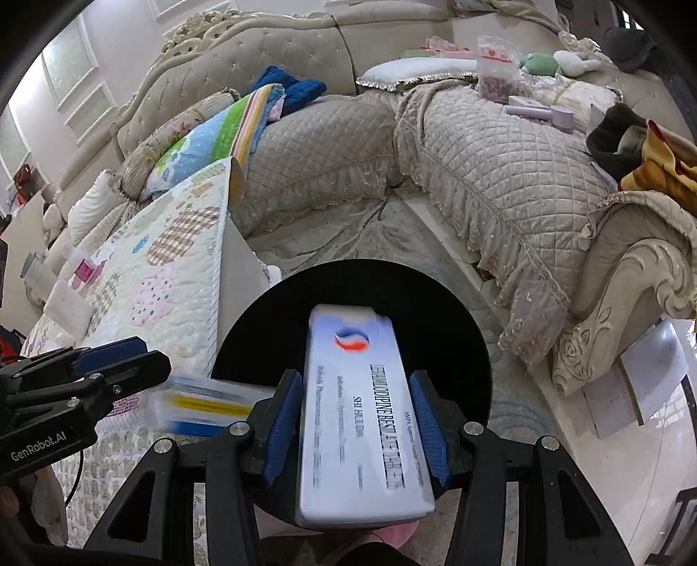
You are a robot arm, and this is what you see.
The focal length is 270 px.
> Now find how far pixel (533, 270) is from pixel (181, 310). Give it in cm. Round it.
57 centimeters
> I'd like the distance from the camera to pixel (386, 407). Give it in cm. Round it.
10 centimeters
> From this vantage point, how far off is pixel (533, 270)? Give it in cm. Round it.
44 centimeters
> From the camera's point of view, is pixel (181, 310) or pixel (341, 85) farther away?
Pixel (341, 85)
> How far away does pixel (404, 407) sit from the point where this was shot? Give it in cm. Round it.
10 centimeters
> Checking: how far is pixel (505, 196) from my camera right now? Give it in cm. Round it.
47 centimeters
> Quick sanity check: pixel (390, 393) more than 25 centimeters out from the camera?
No
